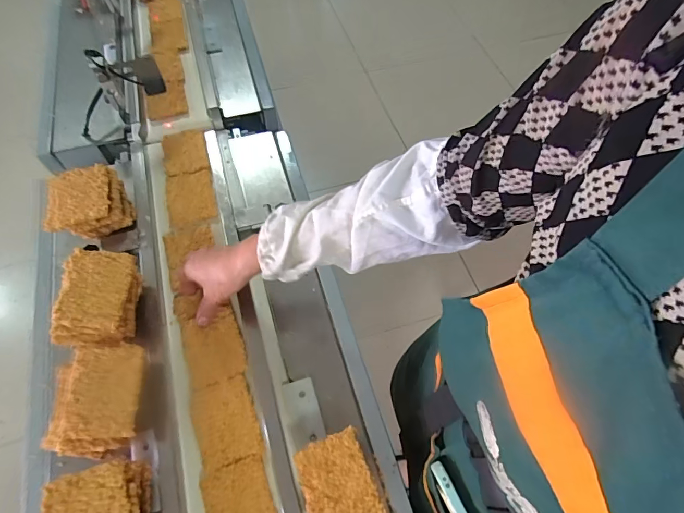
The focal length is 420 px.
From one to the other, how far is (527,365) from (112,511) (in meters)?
0.393

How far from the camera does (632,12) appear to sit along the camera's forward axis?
0.619 ft

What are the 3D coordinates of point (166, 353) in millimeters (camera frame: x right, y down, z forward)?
(-224, 124, 534)

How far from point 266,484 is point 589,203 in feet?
1.387

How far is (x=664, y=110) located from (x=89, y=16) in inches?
42.33

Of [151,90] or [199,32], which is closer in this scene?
[151,90]

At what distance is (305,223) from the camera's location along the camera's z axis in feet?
1.386

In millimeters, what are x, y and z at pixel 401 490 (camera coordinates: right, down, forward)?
(66, 260, 464)

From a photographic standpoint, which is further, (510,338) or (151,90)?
(151,90)

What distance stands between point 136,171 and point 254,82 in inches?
10.83

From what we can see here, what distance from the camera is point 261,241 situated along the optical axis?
43.5 centimetres

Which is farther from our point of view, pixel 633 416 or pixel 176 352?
pixel 176 352

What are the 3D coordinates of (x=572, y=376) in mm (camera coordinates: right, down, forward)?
(104, 54, 189)

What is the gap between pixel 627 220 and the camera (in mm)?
171

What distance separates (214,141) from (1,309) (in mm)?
1316

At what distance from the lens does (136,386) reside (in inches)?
17.06

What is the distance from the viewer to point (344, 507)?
0.409m

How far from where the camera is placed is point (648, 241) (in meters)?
0.163

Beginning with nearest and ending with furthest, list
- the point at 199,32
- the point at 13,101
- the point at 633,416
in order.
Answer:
1. the point at 633,416
2. the point at 199,32
3. the point at 13,101

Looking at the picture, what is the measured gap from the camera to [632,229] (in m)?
0.168

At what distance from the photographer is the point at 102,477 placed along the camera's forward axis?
39.8 cm

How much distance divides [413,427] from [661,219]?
1.275ft

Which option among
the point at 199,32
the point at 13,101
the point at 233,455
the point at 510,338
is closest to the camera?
the point at 510,338
